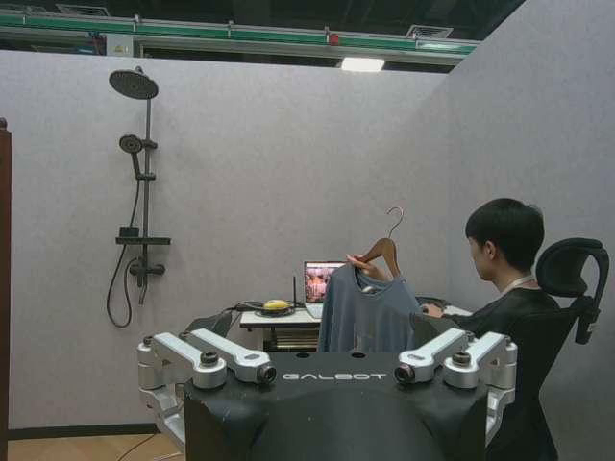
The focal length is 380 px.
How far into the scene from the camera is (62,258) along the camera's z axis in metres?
2.135

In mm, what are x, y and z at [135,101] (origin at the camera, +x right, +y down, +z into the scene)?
(-985, -771, 2192)

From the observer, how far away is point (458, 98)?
2.251m

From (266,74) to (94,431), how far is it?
232.0cm

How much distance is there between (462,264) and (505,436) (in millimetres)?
1221

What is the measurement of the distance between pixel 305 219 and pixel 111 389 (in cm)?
149.1

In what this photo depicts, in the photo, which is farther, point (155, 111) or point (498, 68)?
point (155, 111)

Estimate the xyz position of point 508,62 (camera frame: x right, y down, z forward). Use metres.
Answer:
(0.978, -0.812, 1.784)

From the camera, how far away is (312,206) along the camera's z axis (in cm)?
229.2

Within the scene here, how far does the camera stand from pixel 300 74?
7.540 feet

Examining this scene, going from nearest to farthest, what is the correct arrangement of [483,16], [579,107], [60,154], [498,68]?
[579,107] < [498,68] < [60,154] < [483,16]

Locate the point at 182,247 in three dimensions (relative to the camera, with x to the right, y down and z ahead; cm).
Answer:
(-71.5, 8.6, 220.7)

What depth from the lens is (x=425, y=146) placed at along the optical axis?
2373mm

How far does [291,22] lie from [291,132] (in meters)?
3.444

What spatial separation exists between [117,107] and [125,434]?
1.903m

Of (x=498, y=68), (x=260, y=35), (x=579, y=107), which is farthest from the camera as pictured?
(x=260, y=35)

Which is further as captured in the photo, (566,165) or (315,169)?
(315,169)

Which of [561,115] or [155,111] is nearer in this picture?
[561,115]

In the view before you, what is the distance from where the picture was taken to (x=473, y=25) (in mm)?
4971

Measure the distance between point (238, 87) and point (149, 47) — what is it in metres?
2.260

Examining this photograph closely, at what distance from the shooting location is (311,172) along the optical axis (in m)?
2.297

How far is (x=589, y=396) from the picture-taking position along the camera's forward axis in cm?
132.6

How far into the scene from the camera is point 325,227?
2.296 metres
